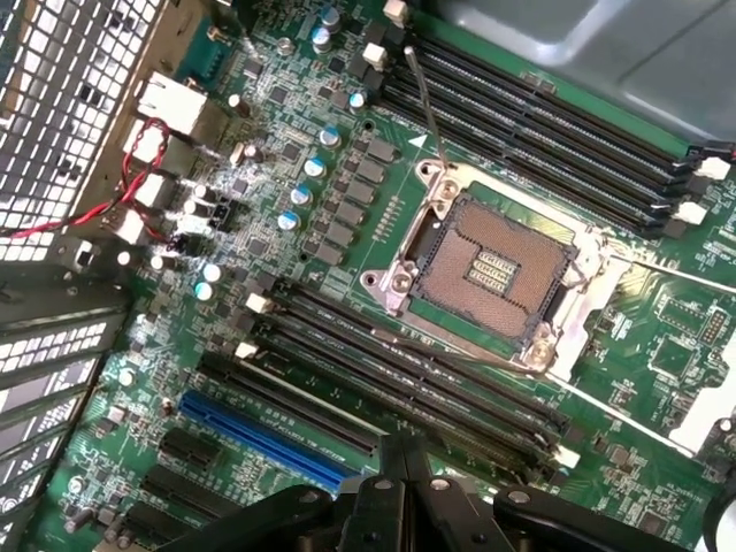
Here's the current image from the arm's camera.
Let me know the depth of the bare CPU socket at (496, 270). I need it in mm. 206 mm
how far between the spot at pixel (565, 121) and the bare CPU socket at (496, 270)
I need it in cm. 7.3 cm
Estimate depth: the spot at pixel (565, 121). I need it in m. 0.201 m
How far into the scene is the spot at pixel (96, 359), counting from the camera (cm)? 20.8 cm
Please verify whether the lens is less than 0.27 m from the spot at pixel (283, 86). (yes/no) yes
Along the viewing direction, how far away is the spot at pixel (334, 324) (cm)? 20.9 cm
